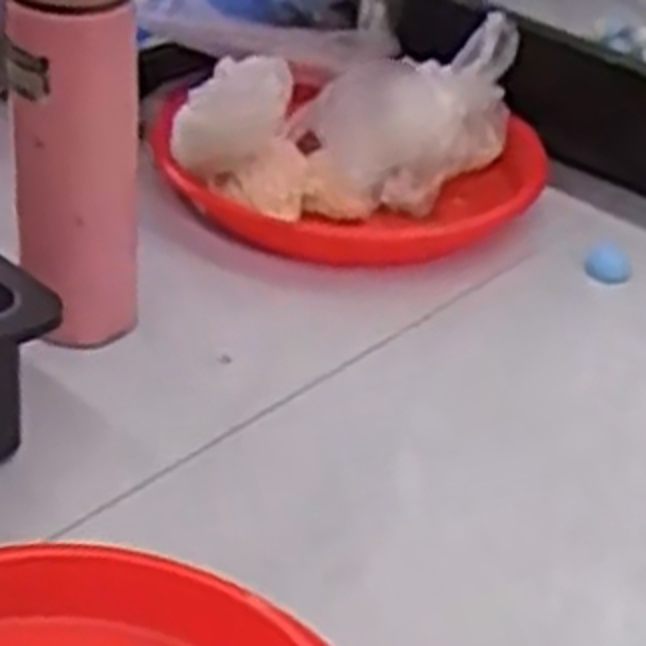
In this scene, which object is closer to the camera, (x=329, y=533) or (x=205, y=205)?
(x=329, y=533)

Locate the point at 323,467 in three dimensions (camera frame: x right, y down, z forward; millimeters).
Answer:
(0, 73, 703)

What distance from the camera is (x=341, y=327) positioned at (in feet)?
2.665

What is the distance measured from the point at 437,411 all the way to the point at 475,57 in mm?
282

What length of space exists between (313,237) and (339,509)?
23.4cm

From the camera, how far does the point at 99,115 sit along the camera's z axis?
0.689 m

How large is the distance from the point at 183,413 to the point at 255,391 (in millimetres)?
44

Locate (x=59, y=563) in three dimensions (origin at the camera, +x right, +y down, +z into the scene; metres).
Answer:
(-0.116, 0.105, 0.596)

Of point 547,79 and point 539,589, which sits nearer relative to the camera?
point 539,589

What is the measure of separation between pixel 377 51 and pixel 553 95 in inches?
5.80

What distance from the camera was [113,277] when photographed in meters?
0.756

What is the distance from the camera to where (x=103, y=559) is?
60.0cm

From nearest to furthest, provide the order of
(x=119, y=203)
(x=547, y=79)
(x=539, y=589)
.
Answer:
(x=539, y=589) < (x=119, y=203) < (x=547, y=79)

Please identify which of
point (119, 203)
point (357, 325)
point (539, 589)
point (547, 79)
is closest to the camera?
point (539, 589)

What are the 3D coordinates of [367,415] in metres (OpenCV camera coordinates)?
(0.023, 0.049, 0.746)

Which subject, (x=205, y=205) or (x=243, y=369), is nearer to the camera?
(x=243, y=369)

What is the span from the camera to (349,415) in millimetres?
744

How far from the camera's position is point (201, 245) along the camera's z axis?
2.867 ft

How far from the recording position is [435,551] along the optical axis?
2.151 feet

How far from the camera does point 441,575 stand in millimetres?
644

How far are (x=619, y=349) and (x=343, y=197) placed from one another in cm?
21.0

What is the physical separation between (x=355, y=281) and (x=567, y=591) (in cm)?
27.8

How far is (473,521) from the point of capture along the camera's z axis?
0.673 metres
